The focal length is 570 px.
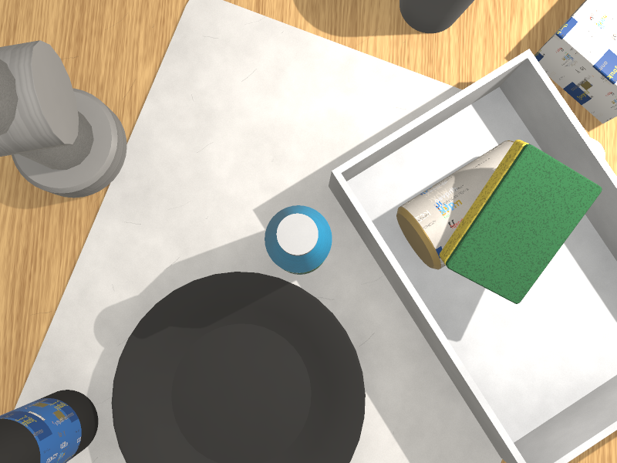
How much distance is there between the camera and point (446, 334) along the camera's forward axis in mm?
535

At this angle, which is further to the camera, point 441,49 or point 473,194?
point 441,49

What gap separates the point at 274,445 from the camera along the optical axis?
1.719ft

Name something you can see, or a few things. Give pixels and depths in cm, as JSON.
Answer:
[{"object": "bottle", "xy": [298, 239], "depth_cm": 40.8}, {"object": "sponge", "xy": [519, 221], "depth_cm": 45.0}]

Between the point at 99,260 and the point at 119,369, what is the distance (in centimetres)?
10.6

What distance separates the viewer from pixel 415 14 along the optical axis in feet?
1.752

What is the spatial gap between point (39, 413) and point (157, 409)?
0.106 m

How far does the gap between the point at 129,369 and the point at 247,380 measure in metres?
0.107

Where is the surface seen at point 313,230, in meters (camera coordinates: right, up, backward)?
(0.004, 0.001, -0.409)

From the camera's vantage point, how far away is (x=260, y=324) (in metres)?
0.533

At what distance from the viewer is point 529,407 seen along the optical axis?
0.528 m

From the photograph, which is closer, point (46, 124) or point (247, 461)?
point (46, 124)

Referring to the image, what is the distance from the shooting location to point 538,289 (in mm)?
539

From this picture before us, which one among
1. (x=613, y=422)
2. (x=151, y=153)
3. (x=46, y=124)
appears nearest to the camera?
(x=46, y=124)

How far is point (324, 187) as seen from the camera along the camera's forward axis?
0.550m

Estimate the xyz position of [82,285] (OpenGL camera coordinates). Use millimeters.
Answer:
(-216, -51, -541)

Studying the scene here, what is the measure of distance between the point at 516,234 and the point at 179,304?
0.980ft

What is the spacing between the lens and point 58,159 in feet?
1.590
